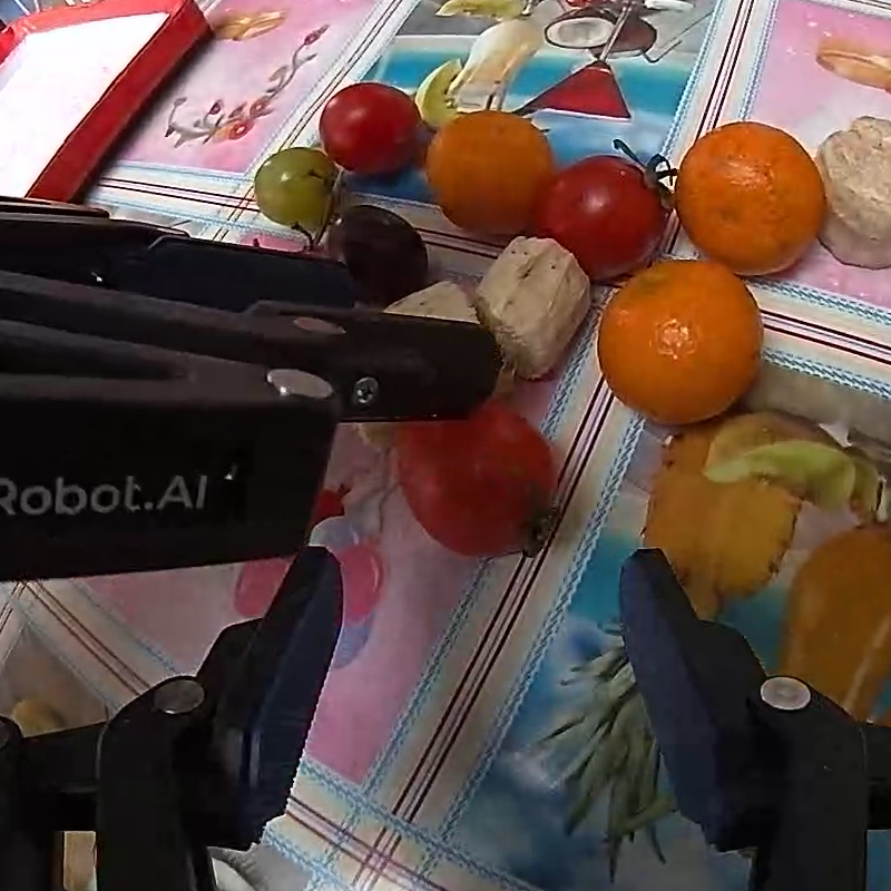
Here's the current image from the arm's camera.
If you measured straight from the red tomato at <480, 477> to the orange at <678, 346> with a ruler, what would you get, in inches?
1.8
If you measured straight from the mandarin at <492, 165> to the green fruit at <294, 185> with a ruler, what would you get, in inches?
2.6
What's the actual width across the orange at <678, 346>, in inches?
1.3
